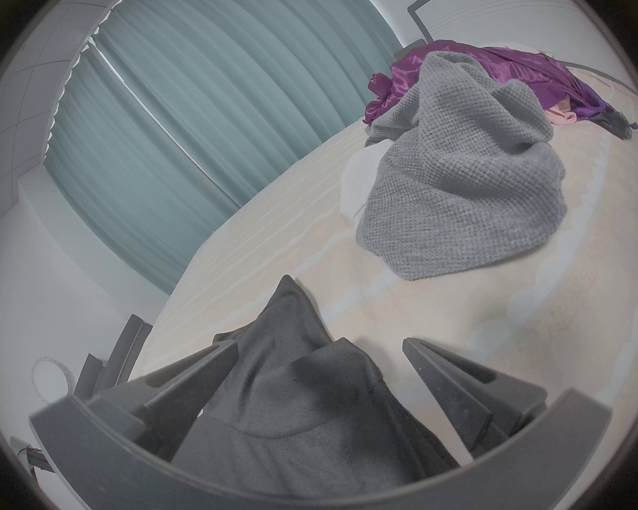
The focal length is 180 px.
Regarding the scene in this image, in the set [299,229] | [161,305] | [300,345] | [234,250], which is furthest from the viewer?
[161,305]

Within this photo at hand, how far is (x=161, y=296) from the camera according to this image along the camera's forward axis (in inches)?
70.62

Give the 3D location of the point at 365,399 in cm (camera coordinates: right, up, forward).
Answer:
(2.5, -7.8, 8.1)

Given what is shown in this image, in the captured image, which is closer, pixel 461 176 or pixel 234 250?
pixel 461 176

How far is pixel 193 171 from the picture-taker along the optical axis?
1.12 meters

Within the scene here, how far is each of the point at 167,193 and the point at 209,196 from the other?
39.5 centimetres

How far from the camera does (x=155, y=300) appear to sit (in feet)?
5.57

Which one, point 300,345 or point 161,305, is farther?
point 161,305

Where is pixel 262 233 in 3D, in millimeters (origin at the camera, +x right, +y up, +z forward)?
(-121, 46, 378)

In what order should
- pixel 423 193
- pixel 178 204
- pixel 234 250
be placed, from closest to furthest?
pixel 423 193 → pixel 234 250 → pixel 178 204

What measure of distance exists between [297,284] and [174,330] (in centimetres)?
40.5

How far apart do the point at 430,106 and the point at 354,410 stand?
18.3 centimetres

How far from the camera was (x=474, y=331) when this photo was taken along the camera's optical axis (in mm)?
75

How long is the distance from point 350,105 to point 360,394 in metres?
1.45

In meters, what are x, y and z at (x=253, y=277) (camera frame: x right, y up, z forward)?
(-0.099, -0.034, 0.266)

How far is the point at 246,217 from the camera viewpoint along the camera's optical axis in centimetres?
63.5

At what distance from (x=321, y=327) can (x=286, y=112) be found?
1329 millimetres

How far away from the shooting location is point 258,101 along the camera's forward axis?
0.92 metres

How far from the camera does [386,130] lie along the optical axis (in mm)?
189

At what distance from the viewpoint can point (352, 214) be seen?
0.646 feet

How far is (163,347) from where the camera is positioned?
33.2 cm

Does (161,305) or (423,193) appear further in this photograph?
(161,305)

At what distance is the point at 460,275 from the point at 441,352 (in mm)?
56
